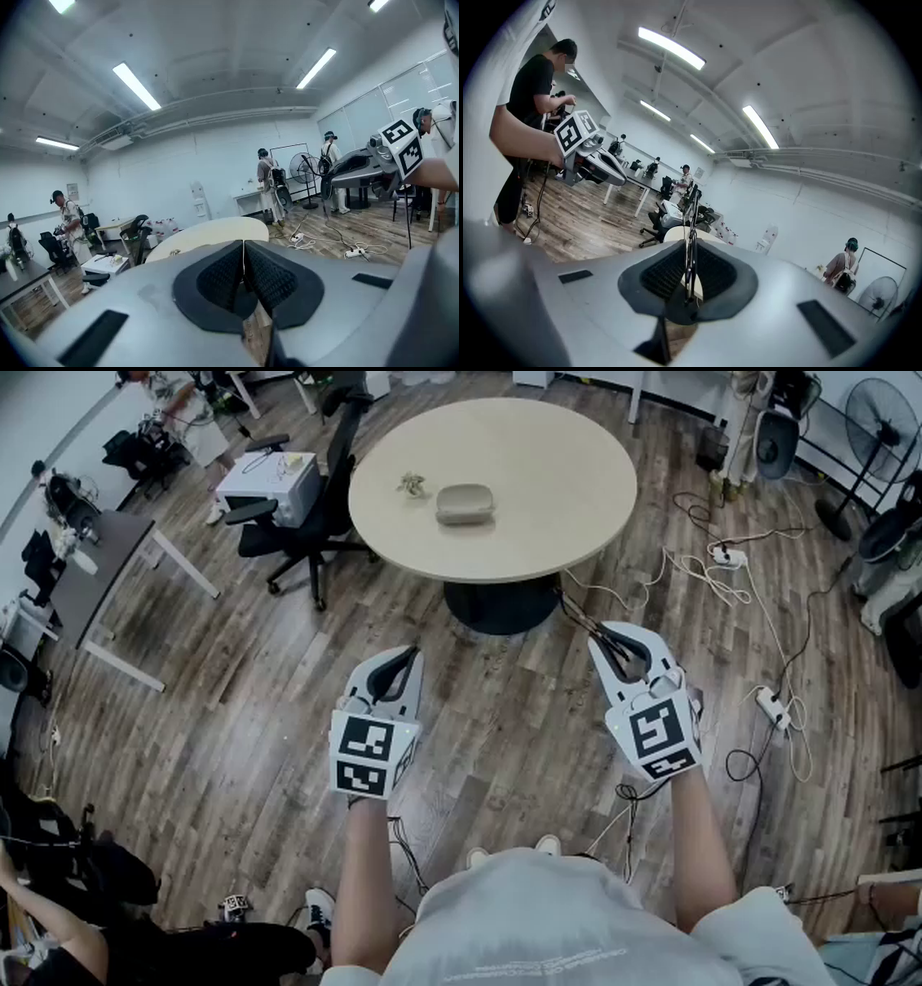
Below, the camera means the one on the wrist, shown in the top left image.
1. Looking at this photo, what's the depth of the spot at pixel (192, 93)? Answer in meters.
About 2.779 m.
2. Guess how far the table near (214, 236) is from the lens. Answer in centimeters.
It's 99.9 cm away.
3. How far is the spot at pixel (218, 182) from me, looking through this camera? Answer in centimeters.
About 324.7 cm.
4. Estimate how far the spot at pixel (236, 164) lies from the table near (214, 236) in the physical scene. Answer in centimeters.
248.1 cm or so.
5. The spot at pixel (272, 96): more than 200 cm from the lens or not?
yes
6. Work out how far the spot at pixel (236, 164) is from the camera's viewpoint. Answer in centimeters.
326.4 cm from the camera.
